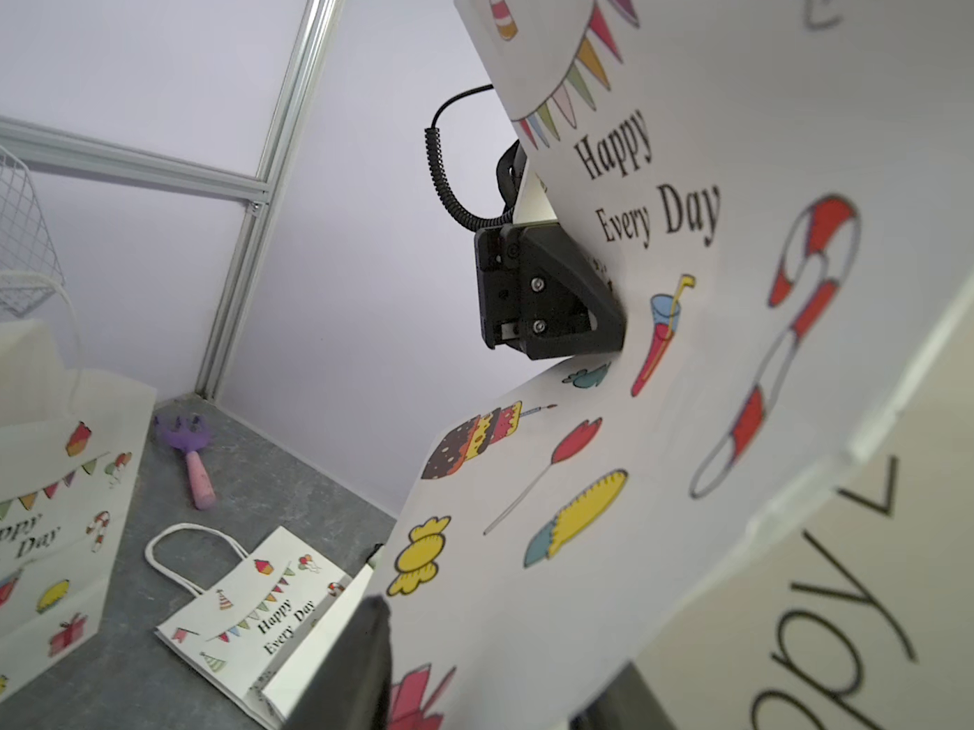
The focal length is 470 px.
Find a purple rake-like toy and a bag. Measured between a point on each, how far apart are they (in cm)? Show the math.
Purple rake-like toy: at (183, 434), depth ≈ 75.2 cm
Bag: at (243, 625), depth ≈ 54.7 cm
Offset in the image plane ≈ 26.2 cm
Depth offset = 75.2 − 54.7 = 20.5 cm
Total distance = √(offset in the image plane² + depth offset²) = √(26.2² + 20.5²) = 33.3 cm
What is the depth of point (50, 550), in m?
0.377
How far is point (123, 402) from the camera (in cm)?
38.6
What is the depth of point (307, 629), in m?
0.581
